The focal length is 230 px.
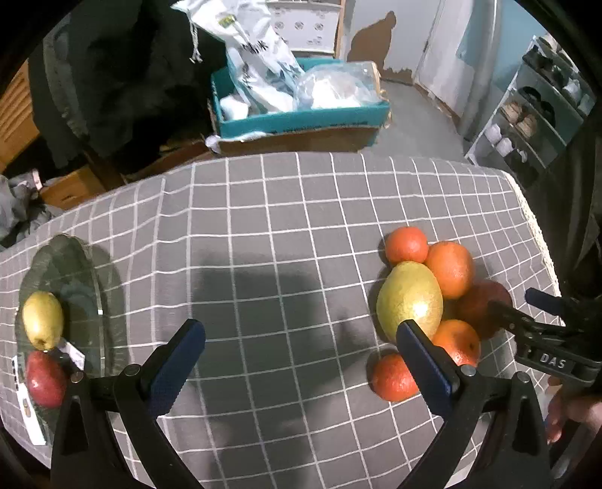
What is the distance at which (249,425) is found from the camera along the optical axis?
0.488 feet

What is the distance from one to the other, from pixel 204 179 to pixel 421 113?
1.441 metres

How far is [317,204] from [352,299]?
10.8 cm

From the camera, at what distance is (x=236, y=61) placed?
1.001 feet

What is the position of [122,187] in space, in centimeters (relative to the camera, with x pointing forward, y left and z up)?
(23.2, 23.6, 8.8)

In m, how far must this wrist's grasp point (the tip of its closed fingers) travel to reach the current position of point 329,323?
0.084

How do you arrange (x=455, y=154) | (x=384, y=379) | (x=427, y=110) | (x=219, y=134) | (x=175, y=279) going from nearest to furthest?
1. (x=384, y=379)
2. (x=175, y=279)
3. (x=219, y=134)
4. (x=455, y=154)
5. (x=427, y=110)

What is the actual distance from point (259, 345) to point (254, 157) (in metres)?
0.200

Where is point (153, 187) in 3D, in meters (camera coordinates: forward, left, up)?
(0.226, 0.172, 0.079)

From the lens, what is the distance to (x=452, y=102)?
1089mm

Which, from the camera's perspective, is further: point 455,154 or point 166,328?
point 455,154

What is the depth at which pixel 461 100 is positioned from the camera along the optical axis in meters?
1.012

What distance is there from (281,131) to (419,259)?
0.325 metres

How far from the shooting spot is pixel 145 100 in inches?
14.29

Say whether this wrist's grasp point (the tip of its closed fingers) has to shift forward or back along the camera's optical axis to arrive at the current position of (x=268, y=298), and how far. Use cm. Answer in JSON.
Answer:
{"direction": "forward", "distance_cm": 7.3}

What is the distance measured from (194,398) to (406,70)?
200.1cm

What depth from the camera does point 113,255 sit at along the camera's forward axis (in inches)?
8.09

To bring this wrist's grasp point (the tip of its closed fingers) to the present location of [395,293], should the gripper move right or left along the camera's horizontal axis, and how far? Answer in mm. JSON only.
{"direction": "right", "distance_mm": 78}

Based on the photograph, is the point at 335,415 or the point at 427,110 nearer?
the point at 335,415

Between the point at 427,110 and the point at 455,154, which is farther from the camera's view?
the point at 427,110

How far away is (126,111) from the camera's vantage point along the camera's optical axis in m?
0.314

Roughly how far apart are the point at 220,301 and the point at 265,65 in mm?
421

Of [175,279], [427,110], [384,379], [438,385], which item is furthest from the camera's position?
[427,110]

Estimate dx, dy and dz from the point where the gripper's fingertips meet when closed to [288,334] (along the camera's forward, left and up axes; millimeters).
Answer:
(63, 9, -36)

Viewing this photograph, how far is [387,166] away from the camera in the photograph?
10.43 inches

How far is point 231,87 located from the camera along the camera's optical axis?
42.2cm

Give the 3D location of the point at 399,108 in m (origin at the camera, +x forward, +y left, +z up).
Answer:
(1.069, -0.585, 0.857)
